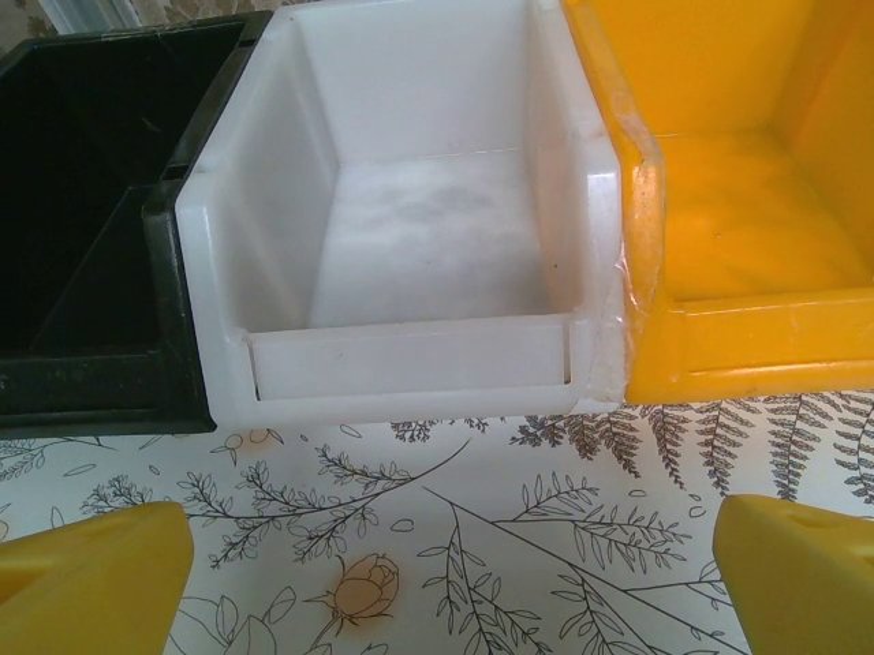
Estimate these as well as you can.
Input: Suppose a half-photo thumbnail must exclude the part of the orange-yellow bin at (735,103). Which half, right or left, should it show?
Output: Left
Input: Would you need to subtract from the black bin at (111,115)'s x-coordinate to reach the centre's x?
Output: No
